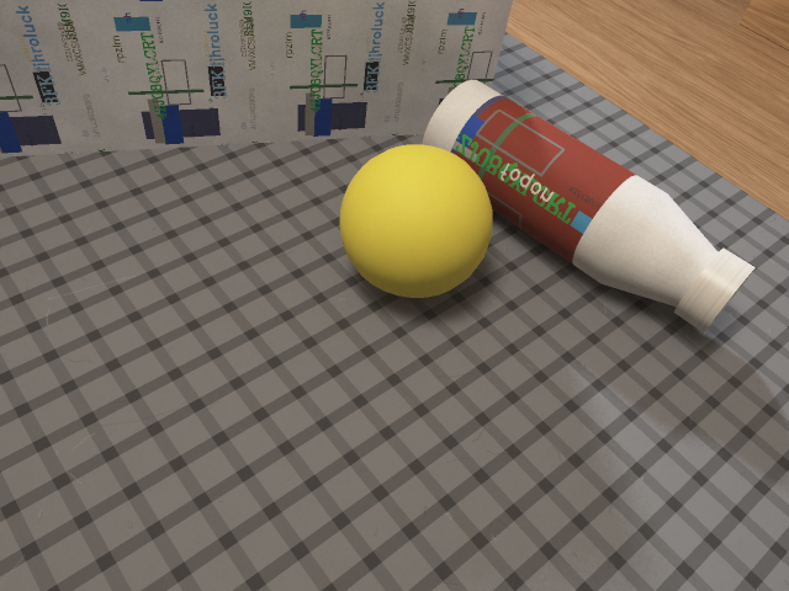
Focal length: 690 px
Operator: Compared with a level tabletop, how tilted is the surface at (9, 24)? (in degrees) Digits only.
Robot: 90
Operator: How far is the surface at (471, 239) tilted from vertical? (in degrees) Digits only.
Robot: 25
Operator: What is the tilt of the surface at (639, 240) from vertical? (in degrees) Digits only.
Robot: 40
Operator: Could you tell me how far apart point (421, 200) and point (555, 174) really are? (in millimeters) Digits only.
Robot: 68
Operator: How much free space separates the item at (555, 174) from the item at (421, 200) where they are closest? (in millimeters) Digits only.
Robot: 16
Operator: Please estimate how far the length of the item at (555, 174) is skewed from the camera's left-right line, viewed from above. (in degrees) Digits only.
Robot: 43
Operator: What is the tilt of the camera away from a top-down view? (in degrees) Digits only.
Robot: 40
